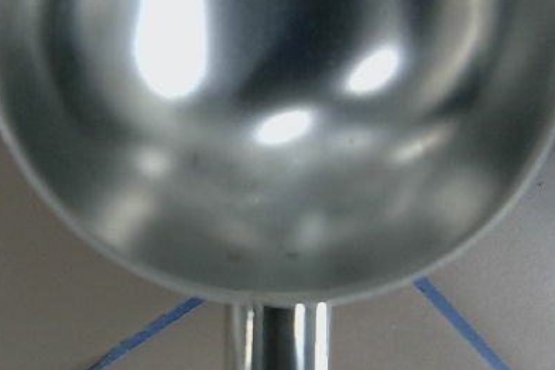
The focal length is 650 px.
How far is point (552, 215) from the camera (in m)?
0.438
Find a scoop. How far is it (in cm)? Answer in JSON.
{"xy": [278, 37], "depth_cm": 11.8}
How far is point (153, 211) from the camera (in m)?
0.114
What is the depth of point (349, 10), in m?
0.120
